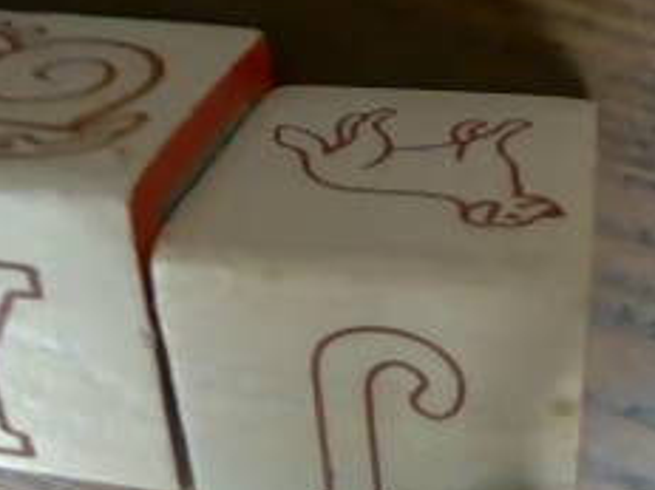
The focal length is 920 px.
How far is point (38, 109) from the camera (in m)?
0.069
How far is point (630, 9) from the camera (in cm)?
7.9
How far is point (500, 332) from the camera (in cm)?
6.0
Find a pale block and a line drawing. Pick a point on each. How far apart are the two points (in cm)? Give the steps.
Pale block: pixel (375, 242), depth ≈ 6.1 cm
Line drawing: pixel (457, 171), depth ≈ 7.0 cm
Offset in the image plane ≈ 0.8 cm
Depth offset = 7.0 − 6.1 = 0.9 cm
Distance = √(offset in the image plane² + depth offset²) = √(0.8² + 0.9²) = 1.2 cm
